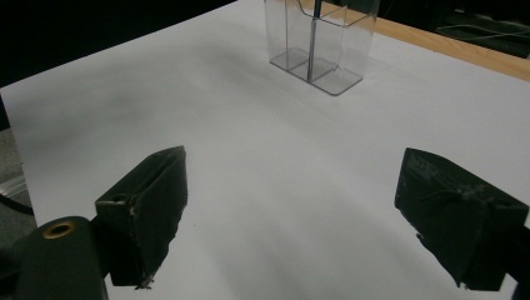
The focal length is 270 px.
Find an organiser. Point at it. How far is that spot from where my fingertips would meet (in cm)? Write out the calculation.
Where the fingertips would meet: at (286, 165), depth ≈ 11.2 cm
Organiser: at (331, 44), depth ≈ 28.8 cm
Ahead = object depth - fingertip depth = 28.8 - 11.2 = 17.6 cm
Right of the fingertips ≈ 6.3 cm
Down from the fingertips ≈ -11.9 cm
Total distance = sqrt(ahead^2 + right^2 + down^2) = sqrt(17.6^2 + 6.3^2 + (-11.9)^2) = 22.2 cm
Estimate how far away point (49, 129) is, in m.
0.334
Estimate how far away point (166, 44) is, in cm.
46.3
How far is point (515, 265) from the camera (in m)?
0.062
